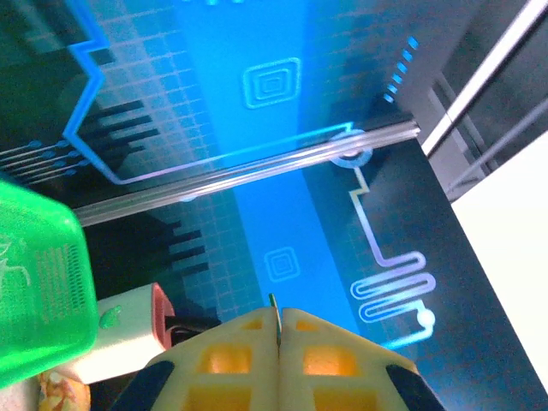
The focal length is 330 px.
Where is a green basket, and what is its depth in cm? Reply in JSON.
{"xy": [48, 303], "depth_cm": 60.4}
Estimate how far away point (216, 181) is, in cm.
86.7
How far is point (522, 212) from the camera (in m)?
2.006
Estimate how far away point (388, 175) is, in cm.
88.5
